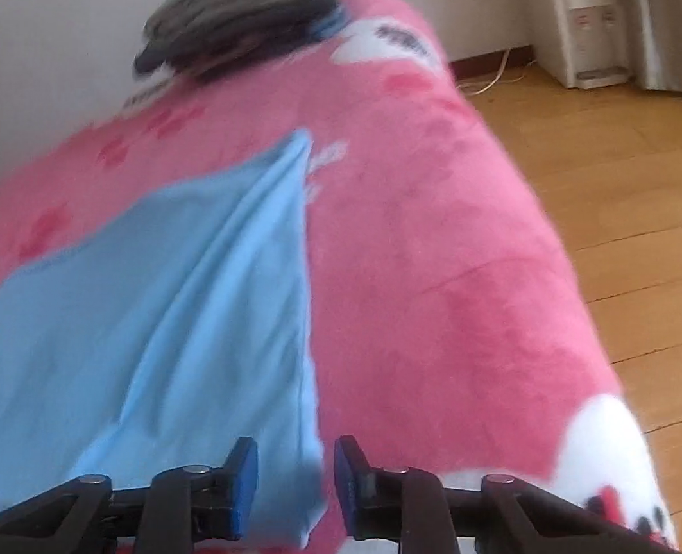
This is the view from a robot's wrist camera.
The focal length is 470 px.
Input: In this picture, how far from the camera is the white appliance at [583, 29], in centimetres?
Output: Maybe 115.9cm.
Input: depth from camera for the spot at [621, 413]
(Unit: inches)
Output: Maybe 7.2in.
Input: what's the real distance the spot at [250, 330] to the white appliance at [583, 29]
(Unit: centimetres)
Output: Approximately 142.9cm.
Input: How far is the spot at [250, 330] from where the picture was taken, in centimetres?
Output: 24.9cm or so.
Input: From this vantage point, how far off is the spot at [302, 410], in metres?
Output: That's 0.198m.
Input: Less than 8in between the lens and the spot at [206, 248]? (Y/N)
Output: N
